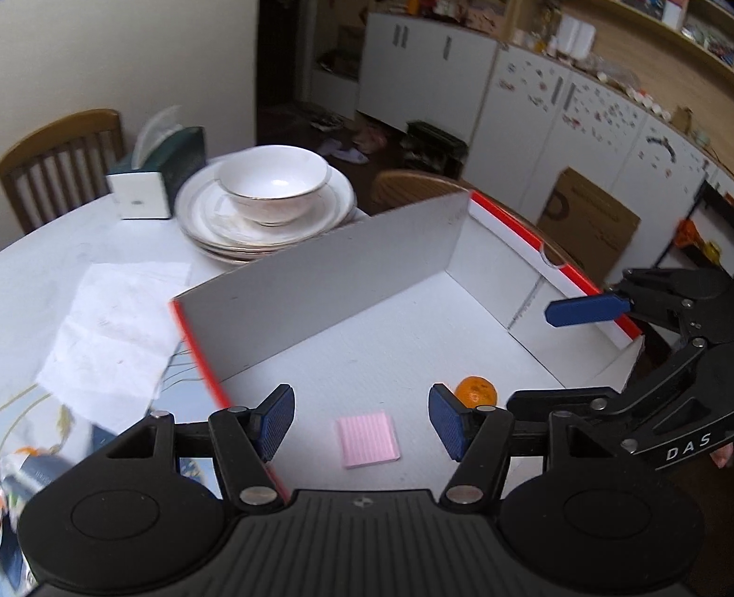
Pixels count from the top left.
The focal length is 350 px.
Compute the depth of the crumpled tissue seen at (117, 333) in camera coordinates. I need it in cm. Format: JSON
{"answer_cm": 27.5}

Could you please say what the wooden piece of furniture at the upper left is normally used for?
It is a chair, which is normally used for sitting on.

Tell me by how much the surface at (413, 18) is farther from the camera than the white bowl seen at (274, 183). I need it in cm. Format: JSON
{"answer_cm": 127.5}

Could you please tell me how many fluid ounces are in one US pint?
16 fluid ounces

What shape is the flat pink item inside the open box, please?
The flat pink item is roughly square.

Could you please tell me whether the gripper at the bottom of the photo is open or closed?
The gripper is open, with a clear gap between its two fingers.

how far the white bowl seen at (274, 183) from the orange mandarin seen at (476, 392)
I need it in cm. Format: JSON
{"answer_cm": 29.2}

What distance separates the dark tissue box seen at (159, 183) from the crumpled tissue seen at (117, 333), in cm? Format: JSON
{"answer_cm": 19.0}

